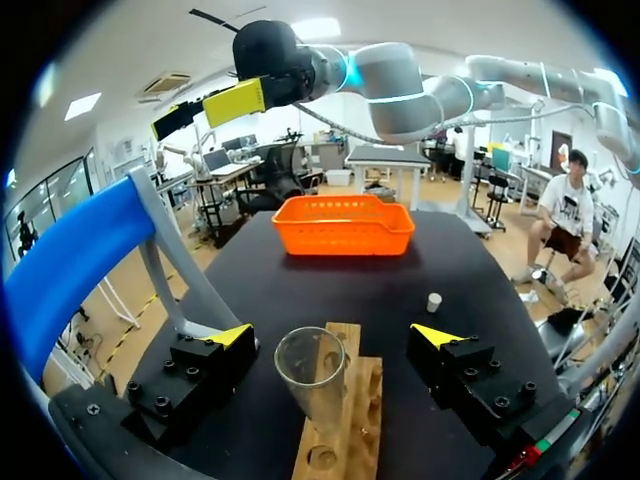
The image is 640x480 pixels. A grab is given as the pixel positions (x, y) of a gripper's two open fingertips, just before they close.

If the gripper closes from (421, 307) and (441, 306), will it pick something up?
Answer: Yes

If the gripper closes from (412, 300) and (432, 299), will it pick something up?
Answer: No

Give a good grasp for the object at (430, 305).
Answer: [[420, 302], [443, 311]]

